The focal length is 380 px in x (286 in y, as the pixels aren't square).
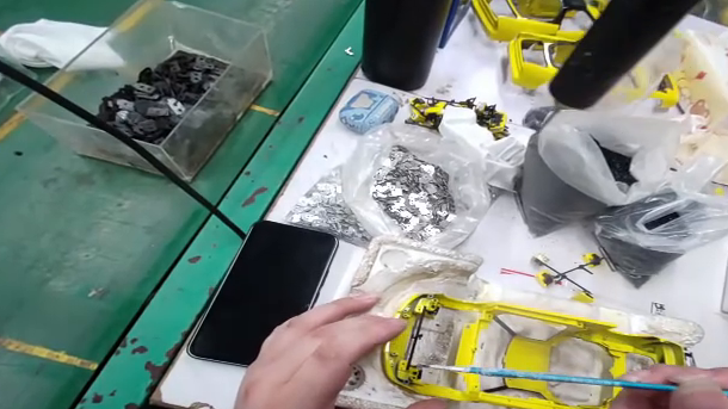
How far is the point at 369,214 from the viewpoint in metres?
0.341

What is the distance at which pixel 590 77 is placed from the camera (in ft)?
0.707

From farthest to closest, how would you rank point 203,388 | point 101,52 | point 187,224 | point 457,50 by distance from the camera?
point 457,50 → point 101,52 → point 187,224 → point 203,388

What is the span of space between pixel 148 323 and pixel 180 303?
3.0 centimetres

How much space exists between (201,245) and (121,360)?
5.41 inches

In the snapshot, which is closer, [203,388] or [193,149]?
[203,388]

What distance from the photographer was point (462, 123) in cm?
38.9

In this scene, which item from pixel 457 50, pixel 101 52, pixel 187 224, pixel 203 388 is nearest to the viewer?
pixel 203 388

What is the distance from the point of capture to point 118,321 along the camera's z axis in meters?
0.309

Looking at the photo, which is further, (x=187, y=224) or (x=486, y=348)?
(x=187, y=224)

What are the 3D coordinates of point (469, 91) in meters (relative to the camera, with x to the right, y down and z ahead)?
(0.132, -0.174, 0.509)

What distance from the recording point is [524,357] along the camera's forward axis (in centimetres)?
27.4

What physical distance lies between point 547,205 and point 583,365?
20.0 cm

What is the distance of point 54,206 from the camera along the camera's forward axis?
0.380m

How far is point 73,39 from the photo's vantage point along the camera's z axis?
1.580 feet

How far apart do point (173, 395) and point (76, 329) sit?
0.109 meters

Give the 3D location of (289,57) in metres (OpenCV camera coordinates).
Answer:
(-0.081, -0.217, 0.537)

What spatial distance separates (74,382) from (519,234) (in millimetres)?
416

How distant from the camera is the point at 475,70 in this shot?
539mm

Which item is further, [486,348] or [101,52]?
[101,52]

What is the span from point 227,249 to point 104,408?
18.5 centimetres

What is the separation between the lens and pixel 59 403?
0.269 meters

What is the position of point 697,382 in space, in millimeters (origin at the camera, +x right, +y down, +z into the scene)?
(143, 98, 124)
